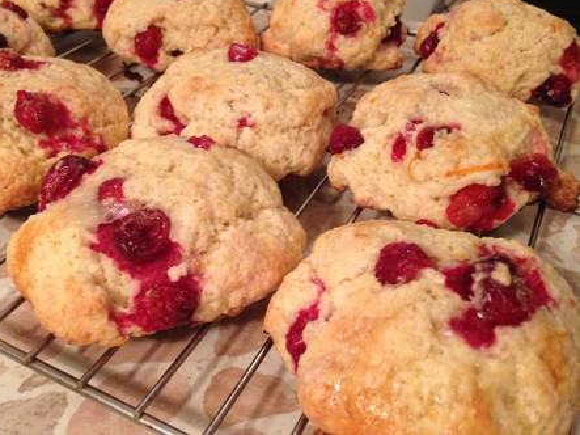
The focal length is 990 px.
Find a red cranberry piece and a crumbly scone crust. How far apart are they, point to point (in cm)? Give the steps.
Red cranberry piece: pixel (401, 262), depth ~ 23.4 cm
Crumbly scone crust: pixel (199, 220), depth ~ 25.5 cm
Difference across the image ~ 5.0 cm
Depth difference = 25.5 - 23.4 = 2.1 cm
Total distance = sqrt(difference across the image**2 + depth difference**2) = sqrt(5.0**2 + 2.1**2) = 5.4 cm
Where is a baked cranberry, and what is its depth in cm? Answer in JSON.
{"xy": [63, 178], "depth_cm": 26.9}
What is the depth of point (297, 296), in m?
0.243
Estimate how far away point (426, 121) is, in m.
0.282
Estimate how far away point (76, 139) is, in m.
0.301
